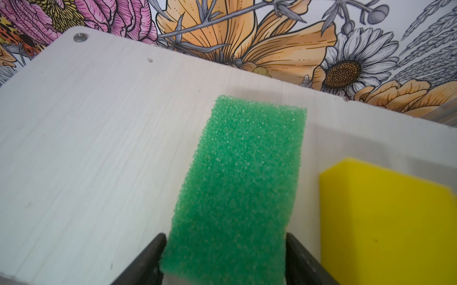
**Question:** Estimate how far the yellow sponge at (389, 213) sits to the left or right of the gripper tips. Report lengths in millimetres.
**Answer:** That's 97 millimetres right.

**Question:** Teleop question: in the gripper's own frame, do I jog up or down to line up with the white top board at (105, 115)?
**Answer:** Shift up.

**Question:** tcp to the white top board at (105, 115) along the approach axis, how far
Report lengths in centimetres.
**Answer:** 7.1 centimetres ahead.

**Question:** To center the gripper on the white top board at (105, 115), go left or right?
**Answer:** Left, no doubt.

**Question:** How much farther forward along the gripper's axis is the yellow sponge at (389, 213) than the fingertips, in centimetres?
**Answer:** I'd say 0.5 centimetres.

